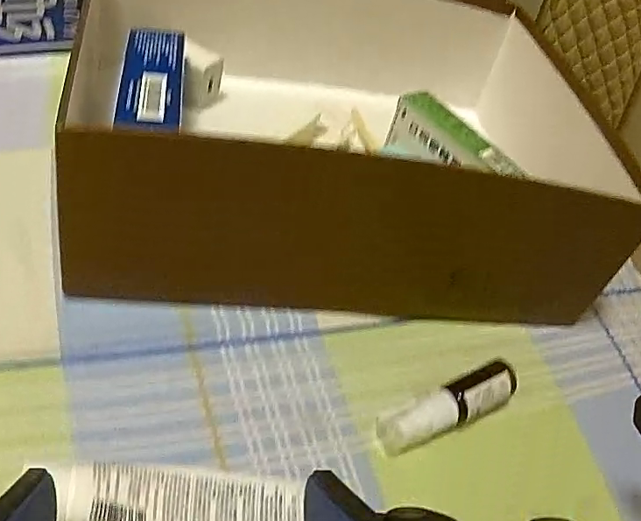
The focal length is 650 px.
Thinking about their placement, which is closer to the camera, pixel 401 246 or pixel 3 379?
pixel 3 379

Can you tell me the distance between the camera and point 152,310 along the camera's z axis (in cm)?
35.7

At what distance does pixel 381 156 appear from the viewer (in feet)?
0.99

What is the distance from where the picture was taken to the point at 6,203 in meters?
0.38

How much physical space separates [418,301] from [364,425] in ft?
0.29

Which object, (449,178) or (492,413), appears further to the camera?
(492,413)

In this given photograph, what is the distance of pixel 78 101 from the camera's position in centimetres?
31.2

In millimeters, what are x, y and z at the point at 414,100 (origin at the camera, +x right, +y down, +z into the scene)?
(72, -118, 472)

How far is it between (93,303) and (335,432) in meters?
0.15

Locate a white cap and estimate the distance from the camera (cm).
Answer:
[447, 407], 34.3 cm

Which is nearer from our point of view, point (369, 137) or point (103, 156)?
point (103, 156)

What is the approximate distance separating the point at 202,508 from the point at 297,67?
0.38 m

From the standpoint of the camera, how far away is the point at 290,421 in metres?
0.34

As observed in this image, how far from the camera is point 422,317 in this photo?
0.41 m

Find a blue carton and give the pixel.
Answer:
[150, 79]

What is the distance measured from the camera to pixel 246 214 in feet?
1.04

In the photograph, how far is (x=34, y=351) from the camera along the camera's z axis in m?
0.32

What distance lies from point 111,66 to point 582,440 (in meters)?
0.39

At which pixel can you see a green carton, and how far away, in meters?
(447,136), 0.454 meters

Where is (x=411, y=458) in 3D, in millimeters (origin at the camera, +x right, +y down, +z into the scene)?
(51, 104, 338)
